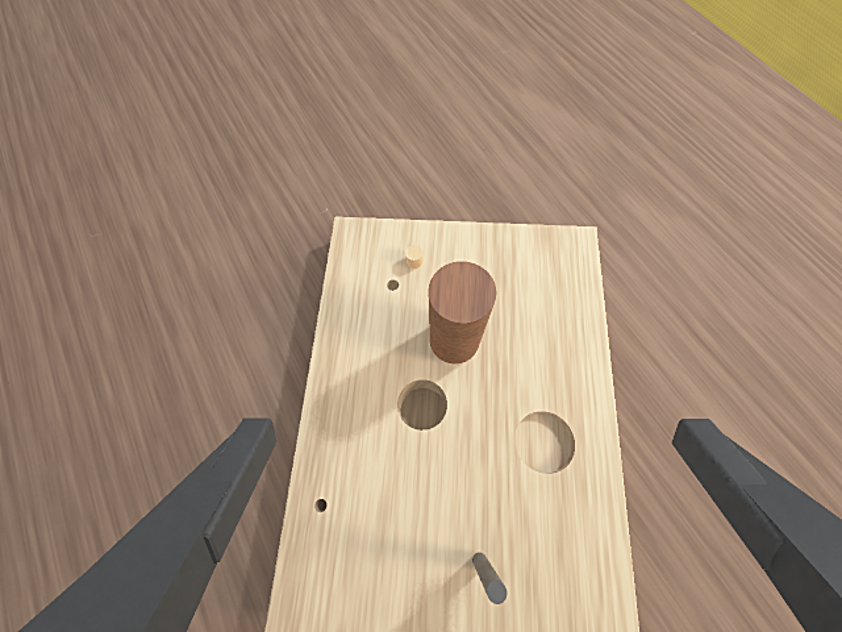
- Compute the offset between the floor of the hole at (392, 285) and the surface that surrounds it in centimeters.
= 0.6
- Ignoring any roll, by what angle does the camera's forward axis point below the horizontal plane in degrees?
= 69
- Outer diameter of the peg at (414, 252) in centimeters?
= 0.9
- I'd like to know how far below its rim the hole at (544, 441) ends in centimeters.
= 0.6
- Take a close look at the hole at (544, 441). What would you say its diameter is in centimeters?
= 2.6
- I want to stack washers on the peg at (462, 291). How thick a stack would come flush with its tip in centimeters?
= 5.6
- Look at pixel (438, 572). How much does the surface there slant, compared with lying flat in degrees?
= 0
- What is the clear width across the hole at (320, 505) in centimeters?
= 0.5
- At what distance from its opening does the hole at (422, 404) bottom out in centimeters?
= 2.1
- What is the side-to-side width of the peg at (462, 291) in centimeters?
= 2.4
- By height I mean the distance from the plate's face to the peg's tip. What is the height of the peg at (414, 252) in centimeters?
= 0.9
